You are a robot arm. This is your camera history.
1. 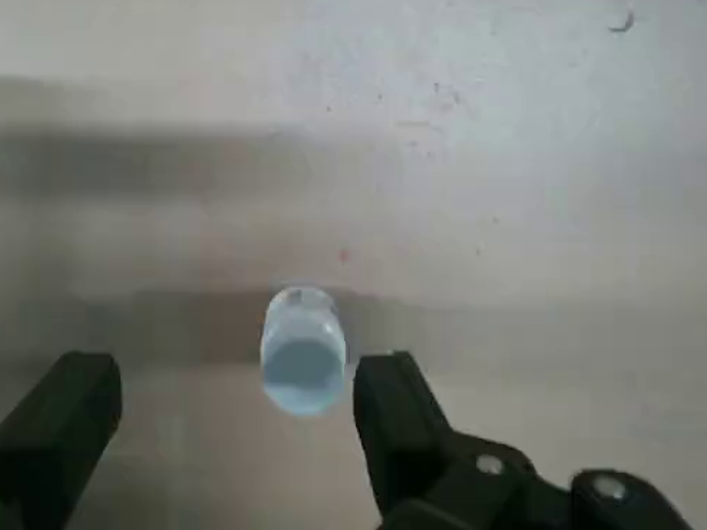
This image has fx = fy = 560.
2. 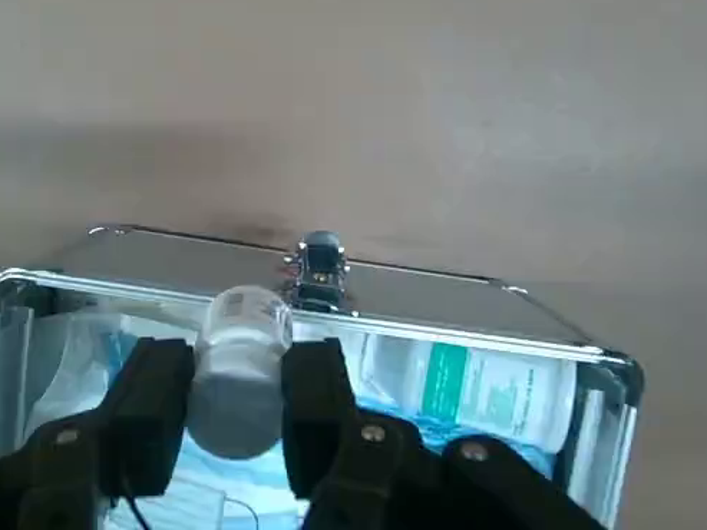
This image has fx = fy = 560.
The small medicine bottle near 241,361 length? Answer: 47 millimetres
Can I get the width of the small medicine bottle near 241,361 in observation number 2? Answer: 20 millimetres
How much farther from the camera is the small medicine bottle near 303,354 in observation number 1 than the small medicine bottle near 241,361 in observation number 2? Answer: 58 millimetres
